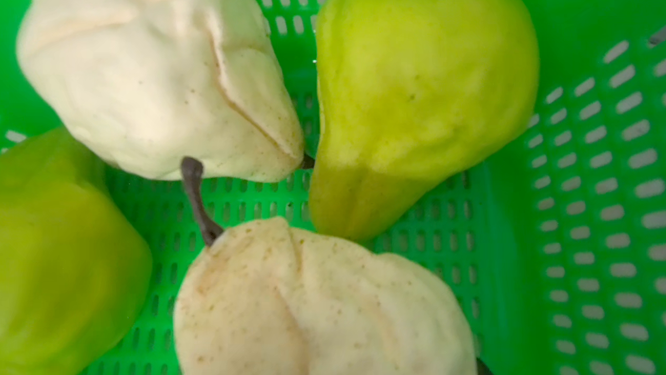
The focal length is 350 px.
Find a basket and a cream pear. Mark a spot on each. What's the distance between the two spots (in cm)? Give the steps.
Basket: at (659, 200), depth ≈ 8.3 cm
Cream pear: at (320, 336), depth ≈ 6.5 cm
Offset across the image ≈ 8.2 cm
Depth offset = 8.3 - 6.5 = 1.8 cm
Straight-line distance = sqrt(offset across the image^2 + depth offset^2) = sqrt(8.2^2 + 1.8^2) = 8.4 cm
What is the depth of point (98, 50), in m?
0.087
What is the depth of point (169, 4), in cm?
9.0
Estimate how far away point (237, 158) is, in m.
0.105
